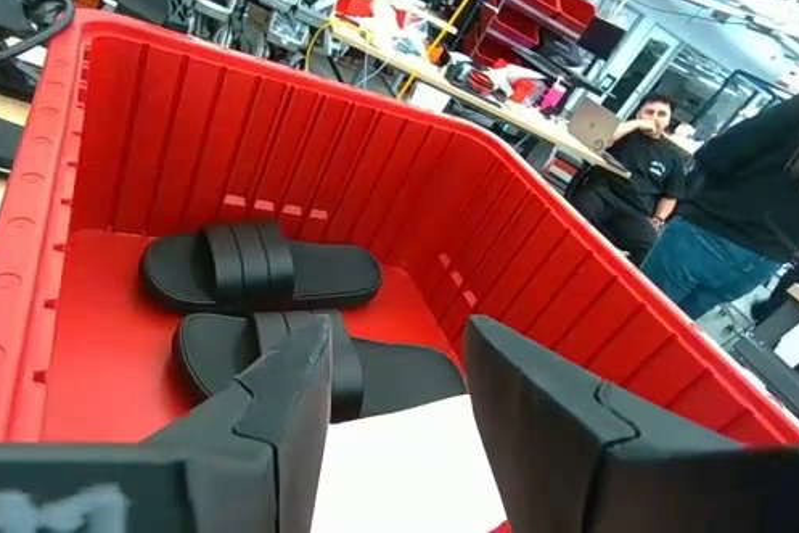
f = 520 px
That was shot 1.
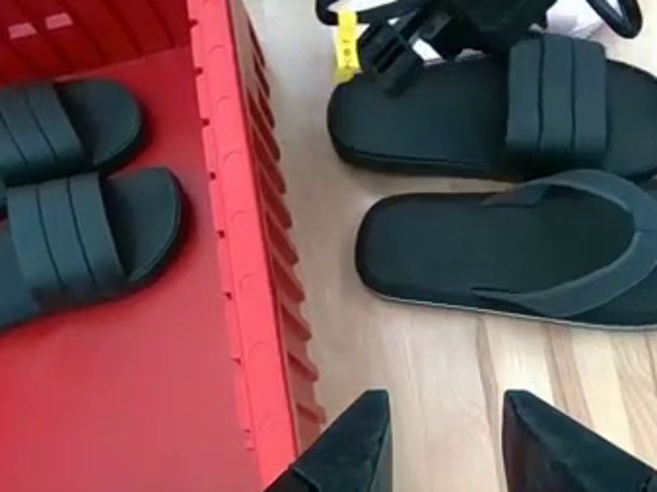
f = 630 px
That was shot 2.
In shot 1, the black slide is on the left.
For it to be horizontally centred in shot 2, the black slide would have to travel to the left.
